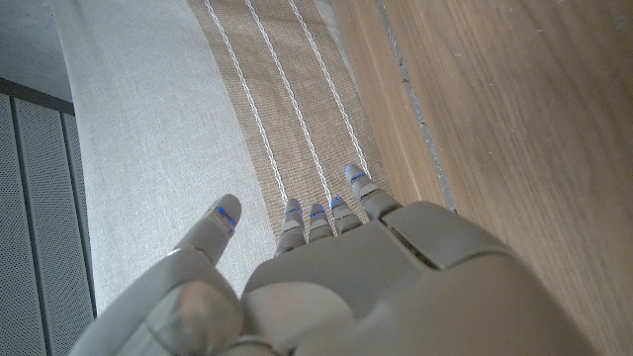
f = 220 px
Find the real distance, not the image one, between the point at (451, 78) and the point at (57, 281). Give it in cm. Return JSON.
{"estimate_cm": 170.8}

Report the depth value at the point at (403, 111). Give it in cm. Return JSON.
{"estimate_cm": 33.2}

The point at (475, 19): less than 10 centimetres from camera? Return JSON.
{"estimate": false}

